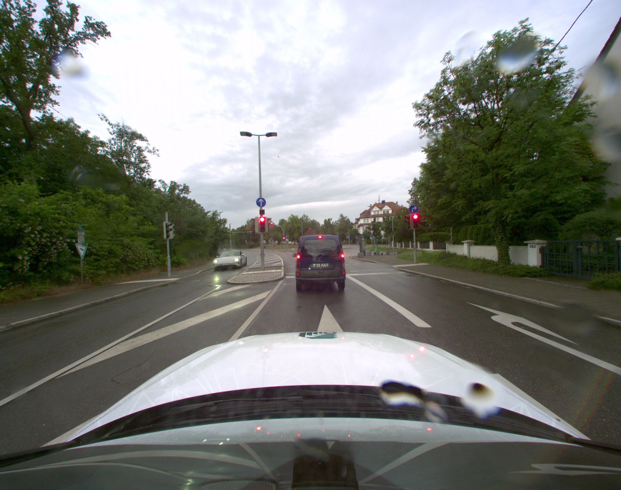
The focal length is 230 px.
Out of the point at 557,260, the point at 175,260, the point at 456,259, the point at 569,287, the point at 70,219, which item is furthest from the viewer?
the point at 175,260

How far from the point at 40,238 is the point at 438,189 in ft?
69.2

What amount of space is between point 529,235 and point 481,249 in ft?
7.89

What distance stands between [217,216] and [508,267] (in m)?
39.5

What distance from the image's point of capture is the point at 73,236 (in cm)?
959

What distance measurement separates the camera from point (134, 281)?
1276 centimetres

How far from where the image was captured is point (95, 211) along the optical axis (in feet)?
43.5

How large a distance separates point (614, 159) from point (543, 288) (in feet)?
38.9

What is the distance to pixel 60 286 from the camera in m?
10.1

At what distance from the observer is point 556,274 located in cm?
811

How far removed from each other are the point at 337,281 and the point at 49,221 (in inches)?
434

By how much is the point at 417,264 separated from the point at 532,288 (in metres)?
7.67

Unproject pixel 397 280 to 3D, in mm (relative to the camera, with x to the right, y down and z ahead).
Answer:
(3349, 1452, 9368)

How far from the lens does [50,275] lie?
9.94 metres

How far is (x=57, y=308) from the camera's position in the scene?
22.1 feet

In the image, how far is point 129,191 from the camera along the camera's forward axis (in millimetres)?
23389

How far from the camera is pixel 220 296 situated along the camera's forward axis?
7.27 metres

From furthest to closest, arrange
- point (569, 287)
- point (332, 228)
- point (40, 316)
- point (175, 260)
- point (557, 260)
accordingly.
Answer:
point (332, 228), point (175, 260), point (557, 260), point (569, 287), point (40, 316)

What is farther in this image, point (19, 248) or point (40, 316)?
point (19, 248)

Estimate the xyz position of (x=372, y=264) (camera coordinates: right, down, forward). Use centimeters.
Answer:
(388, 143, 1562)

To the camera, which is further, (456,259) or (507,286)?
(456,259)

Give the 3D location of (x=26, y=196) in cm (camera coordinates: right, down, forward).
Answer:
(-1156, -185, 931)

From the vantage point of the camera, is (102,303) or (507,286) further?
(102,303)
